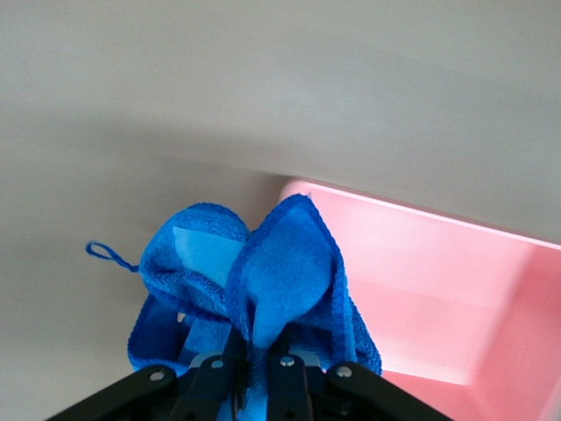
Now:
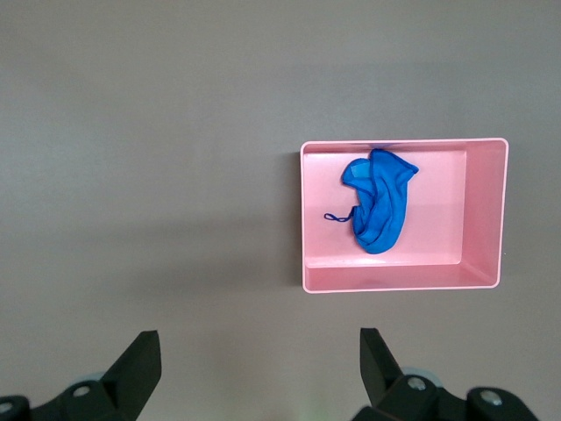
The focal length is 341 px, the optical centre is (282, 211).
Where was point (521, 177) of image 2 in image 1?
out of view
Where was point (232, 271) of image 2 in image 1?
hidden
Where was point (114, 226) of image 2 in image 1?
out of view
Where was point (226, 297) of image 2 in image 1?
[121, 355]
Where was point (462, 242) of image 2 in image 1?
[477, 360]
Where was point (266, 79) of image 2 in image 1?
[263, 39]
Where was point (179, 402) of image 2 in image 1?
out of view
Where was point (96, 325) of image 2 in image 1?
out of view
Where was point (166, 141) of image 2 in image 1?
[68, 96]
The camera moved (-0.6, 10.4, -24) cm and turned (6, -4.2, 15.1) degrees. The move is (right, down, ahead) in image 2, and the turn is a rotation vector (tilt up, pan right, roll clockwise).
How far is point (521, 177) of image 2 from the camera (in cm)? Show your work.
Same point in image 1: out of view, so can't triangulate
Estimated depth ≈ 62.4 cm
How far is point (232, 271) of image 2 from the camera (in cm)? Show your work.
Same point in image 1: hidden, so can't triangulate
Estimated depth ≈ 64.8 cm
